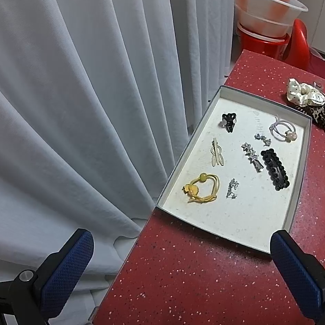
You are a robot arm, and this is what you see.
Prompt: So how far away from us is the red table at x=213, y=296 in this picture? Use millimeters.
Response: 272 millimeters

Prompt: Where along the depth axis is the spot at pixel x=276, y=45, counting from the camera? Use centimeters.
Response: 99.2 centimeters

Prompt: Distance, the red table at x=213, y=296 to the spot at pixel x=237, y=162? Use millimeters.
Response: 233 millimeters

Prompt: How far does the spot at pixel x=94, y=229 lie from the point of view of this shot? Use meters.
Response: 0.661 meters

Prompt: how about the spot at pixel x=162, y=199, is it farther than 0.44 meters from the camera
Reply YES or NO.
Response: NO

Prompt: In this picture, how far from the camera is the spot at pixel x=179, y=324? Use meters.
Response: 0.257 meters

